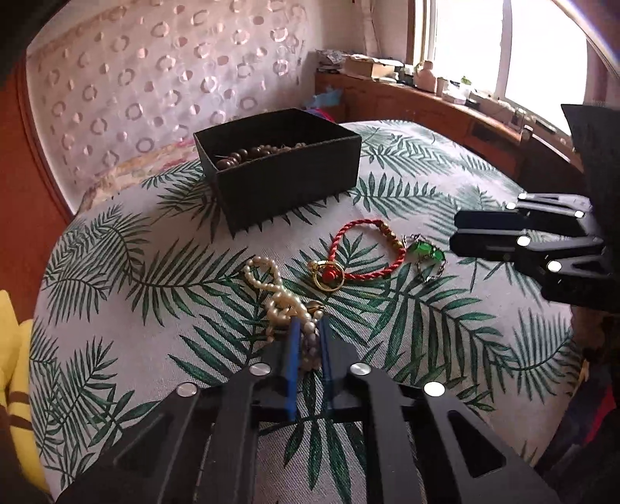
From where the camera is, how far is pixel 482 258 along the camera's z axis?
115mm

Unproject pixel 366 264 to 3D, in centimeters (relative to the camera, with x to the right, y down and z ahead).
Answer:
(4.0, 0.1, 16.4)

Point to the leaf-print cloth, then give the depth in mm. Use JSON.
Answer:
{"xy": [426, 330], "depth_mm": 130}

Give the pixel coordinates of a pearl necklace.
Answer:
(279,295)

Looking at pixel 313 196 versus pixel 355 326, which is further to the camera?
pixel 313 196

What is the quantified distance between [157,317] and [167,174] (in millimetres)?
224

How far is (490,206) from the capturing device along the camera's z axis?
216 mm

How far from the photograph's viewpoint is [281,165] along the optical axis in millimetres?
163

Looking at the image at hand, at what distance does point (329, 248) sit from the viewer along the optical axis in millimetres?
173

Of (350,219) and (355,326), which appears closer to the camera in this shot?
(355,326)

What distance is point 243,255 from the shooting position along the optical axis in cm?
17.0

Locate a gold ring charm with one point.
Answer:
[329,273]

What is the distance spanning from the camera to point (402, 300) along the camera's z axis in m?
0.144

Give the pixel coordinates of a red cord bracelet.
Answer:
(368, 248)

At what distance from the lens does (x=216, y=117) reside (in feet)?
5.230

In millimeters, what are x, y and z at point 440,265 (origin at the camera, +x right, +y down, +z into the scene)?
(99, 1, 162)

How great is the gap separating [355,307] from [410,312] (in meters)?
0.036

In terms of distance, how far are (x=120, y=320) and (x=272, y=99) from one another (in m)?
2.134

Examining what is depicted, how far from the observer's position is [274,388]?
0.073m

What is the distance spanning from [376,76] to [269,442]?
1894 mm

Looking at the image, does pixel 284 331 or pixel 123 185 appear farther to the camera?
pixel 123 185

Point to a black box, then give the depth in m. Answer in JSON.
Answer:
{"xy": [287, 175], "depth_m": 0.172}
